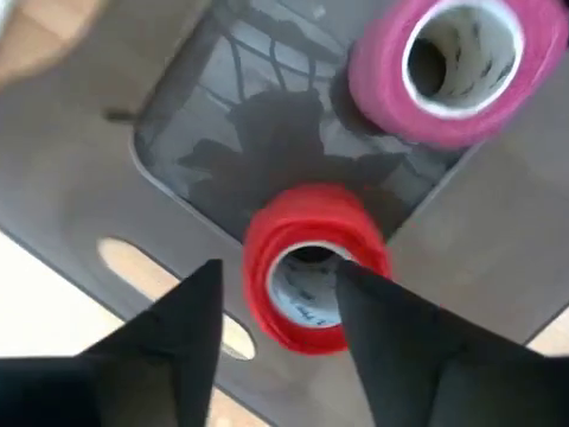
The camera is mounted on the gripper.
1. Should the gripper move to the right or to the left in order to pull away from the pink roll at x=499, y=39? Answer in JSON.
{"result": "left"}
2. If the gripper were moved 0.04 m forward, would its fingertips pass beyond the pink roll at x=499, y=39? Answer in JSON.
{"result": true}
3. Which vertical direction in the frame moves the gripper away from the pink roll at x=499, y=39? Answer in JSON.
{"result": "down"}
